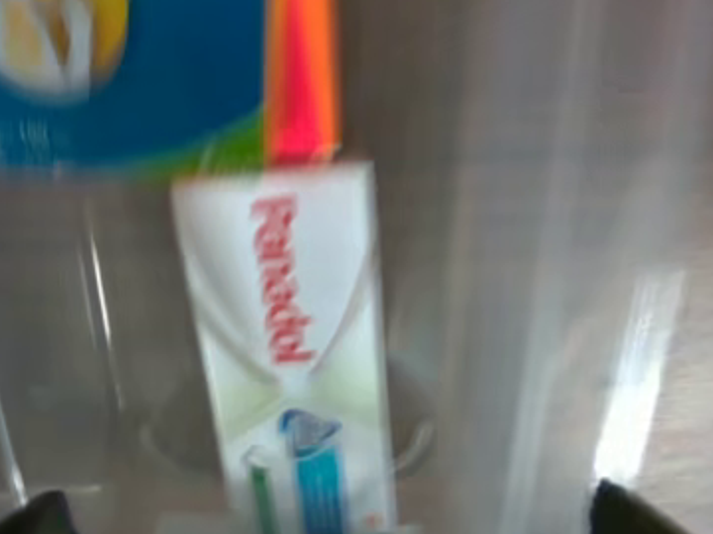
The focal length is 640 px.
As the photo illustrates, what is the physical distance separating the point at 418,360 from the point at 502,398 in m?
0.033

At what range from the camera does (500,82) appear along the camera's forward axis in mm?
189

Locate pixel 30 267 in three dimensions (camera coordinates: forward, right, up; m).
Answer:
(0.197, -0.104, 0.000)

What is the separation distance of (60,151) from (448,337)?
144 millimetres

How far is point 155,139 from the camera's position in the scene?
0.102 m

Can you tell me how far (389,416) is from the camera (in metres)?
0.224

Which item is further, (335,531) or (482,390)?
(482,390)

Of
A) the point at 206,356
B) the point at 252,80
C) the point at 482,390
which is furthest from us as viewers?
the point at 482,390

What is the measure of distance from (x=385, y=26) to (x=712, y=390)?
0.165m

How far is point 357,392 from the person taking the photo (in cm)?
18.8

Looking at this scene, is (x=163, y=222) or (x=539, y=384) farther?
(x=539, y=384)

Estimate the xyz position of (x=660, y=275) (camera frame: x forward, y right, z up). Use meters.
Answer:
(0.213, 0.096, -0.003)

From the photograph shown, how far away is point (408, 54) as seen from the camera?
184 millimetres

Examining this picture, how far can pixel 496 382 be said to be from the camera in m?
0.222

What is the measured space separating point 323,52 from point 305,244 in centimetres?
5.2

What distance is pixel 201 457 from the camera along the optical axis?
0.224m

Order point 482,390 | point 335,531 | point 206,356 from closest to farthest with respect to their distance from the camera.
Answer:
point 206,356 < point 335,531 < point 482,390

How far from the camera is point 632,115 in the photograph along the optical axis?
0.638 feet

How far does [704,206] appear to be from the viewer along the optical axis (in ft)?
0.675

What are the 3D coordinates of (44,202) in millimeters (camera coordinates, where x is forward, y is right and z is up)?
(190, -96, 20)

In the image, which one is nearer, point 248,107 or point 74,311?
point 248,107

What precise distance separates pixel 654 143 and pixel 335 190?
0.099 meters

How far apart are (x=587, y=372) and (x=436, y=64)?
0.378ft
